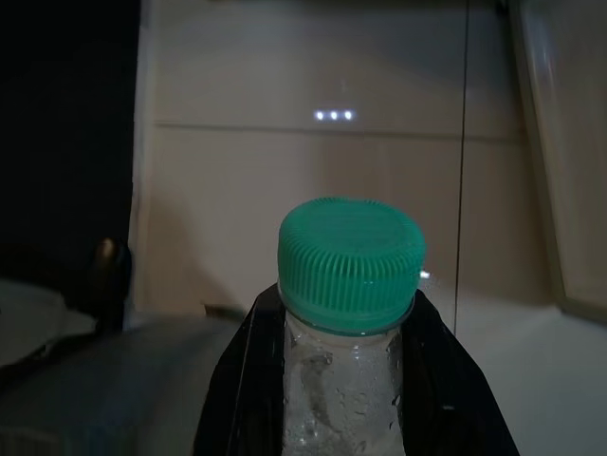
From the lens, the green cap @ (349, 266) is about 6.5 cm away.
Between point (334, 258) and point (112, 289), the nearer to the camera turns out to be point (334, 258).
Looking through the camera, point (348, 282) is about 6.6 cm away.
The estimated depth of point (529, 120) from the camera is 60.4 cm.
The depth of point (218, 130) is 70.7 cm.
